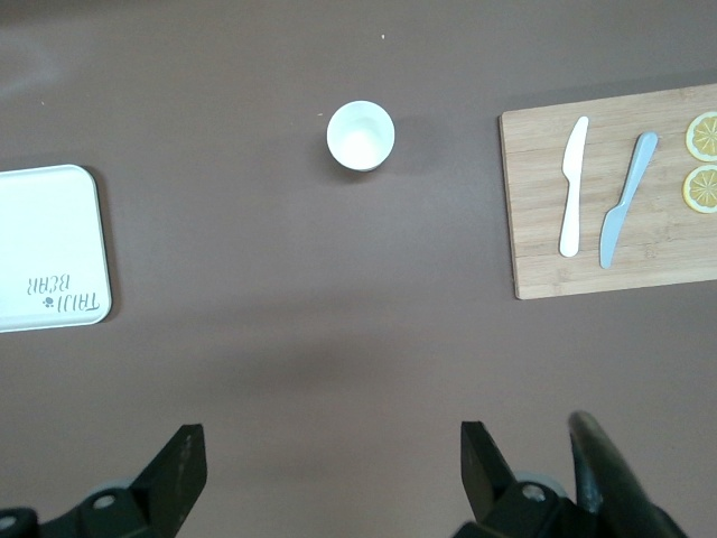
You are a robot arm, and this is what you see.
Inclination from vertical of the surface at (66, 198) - 89°
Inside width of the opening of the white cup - 7 cm
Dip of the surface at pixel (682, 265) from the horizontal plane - 2°
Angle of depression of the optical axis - 84°
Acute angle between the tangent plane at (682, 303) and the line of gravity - 90°
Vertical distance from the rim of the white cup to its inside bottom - 7 cm
